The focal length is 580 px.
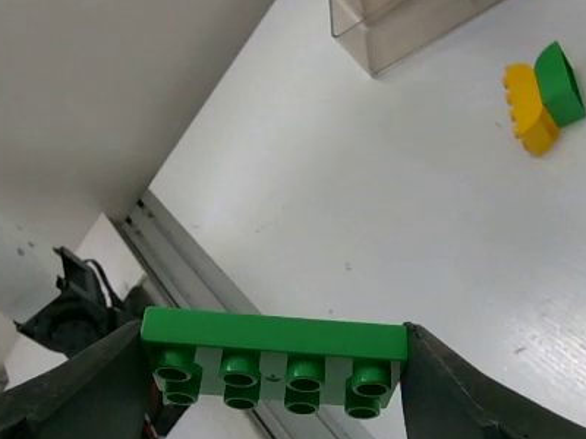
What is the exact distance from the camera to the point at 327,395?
0.142 m

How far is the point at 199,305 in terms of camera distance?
23.76 inches

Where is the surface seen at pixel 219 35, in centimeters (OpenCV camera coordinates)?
(-10.1, -25.1, 81.0)

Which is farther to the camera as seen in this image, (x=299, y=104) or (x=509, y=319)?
(x=299, y=104)

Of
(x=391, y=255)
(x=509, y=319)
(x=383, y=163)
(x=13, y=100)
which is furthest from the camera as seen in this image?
(x=13, y=100)

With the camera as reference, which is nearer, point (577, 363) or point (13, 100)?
point (577, 363)

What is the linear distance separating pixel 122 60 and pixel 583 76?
22.08 inches

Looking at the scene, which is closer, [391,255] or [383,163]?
[391,255]

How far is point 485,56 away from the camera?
0.482 meters

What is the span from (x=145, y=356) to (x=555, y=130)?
0.354 meters

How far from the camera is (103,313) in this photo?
52.2 centimetres

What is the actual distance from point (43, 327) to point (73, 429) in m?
0.440

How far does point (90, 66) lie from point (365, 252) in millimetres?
471

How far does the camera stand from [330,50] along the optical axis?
63.8 cm

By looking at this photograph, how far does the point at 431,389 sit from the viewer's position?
109mm

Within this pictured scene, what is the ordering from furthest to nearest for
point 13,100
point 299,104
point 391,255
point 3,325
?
point 3,325 > point 13,100 > point 299,104 > point 391,255

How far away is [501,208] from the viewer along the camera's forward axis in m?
0.406

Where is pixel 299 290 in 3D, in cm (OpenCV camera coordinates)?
(0.6, 6.3, 50.3)

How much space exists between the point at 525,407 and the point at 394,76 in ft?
1.607

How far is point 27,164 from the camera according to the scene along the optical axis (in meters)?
0.747

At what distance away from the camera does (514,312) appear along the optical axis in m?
0.364

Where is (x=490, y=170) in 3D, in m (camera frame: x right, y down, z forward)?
(0.146, -0.036, 0.427)

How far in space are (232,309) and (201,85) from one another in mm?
389
